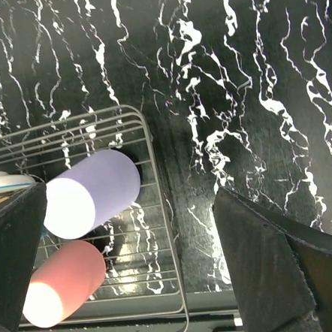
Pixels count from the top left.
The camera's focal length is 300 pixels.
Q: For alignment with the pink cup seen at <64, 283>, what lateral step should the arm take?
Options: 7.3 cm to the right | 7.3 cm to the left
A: 7.3 cm to the left
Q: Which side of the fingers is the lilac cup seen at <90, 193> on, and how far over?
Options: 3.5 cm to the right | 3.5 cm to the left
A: 3.5 cm to the left
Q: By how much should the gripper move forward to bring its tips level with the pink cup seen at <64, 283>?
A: 2.0 cm
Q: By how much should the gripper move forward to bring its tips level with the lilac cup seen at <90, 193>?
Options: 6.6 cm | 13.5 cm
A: 6.6 cm
